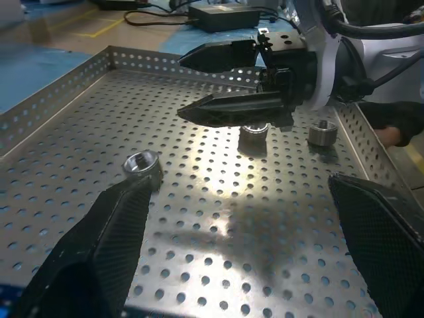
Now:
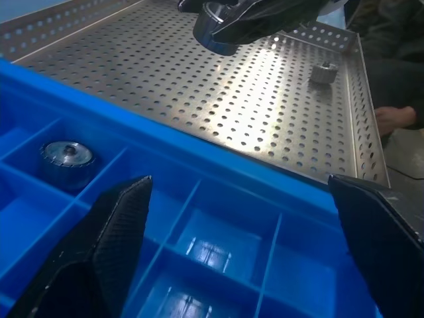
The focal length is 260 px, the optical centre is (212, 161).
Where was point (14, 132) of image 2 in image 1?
out of view
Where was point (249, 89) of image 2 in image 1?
[248, 170]
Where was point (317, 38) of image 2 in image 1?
hidden
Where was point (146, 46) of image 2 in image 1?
[118, 132]
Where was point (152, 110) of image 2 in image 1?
hidden
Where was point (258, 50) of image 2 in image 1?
hidden
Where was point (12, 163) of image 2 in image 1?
out of view
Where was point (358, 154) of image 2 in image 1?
hidden
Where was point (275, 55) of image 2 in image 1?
hidden
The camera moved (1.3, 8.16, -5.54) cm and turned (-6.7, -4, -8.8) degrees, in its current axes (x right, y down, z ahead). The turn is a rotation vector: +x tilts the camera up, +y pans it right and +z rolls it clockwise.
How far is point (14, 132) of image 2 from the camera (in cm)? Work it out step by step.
Match in image 1: out of view, so can't triangulate
Depth: about 20.5 cm
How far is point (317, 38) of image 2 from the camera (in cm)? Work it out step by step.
Match in image 1: hidden, so can't triangulate
Depth: about 50.5 cm
